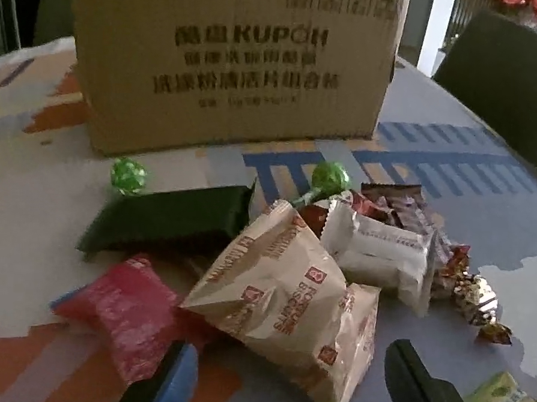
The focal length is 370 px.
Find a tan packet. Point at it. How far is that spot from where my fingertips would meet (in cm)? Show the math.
Where the fingertips would meet: at (289, 347), depth: about 13.1 cm
Tan packet: at (273, 291), depth: about 13.6 cm
Forward = object depth - fingertip depth = 13.6 - 13.1 = 0.5 cm
Right of the fingertips: about -0.6 cm
Down from the fingertips: about -2.0 cm
Straight-line distance = sqrt(forward^2 + right^2 + down^2) = sqrt(0.5^2 + (-0.6)^2 + (-2.0)^2) = 2.1 cm
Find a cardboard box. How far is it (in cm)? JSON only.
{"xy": [233, 42], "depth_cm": 21.1}
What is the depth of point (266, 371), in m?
0.155
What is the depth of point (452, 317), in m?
0.185
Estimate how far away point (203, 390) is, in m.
0.145
